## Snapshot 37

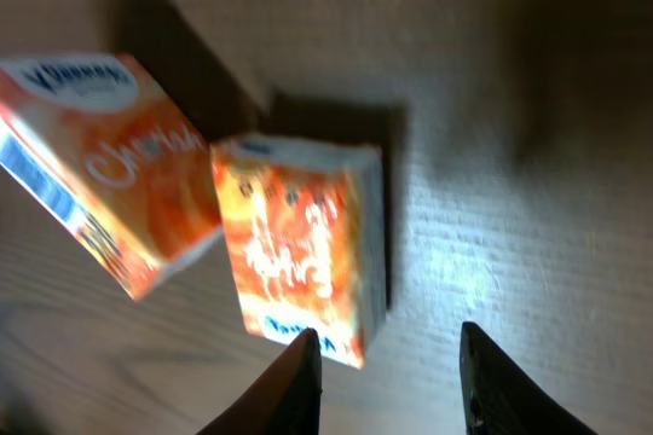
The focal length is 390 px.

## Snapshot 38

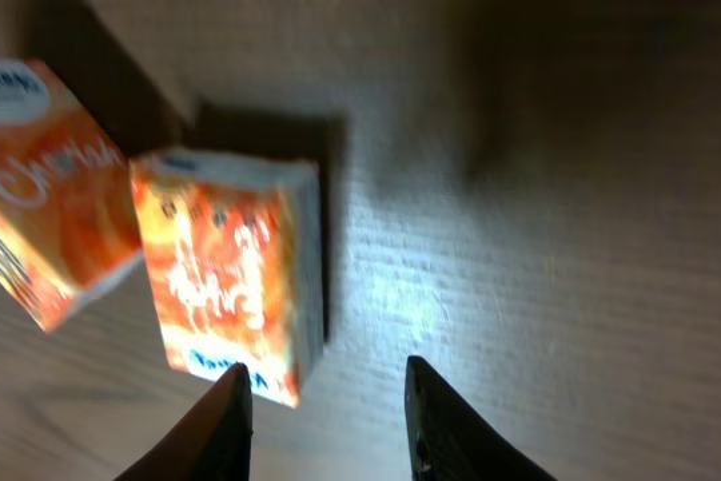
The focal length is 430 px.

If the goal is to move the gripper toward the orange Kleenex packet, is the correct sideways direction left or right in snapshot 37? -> Left
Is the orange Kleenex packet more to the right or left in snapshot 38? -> Left
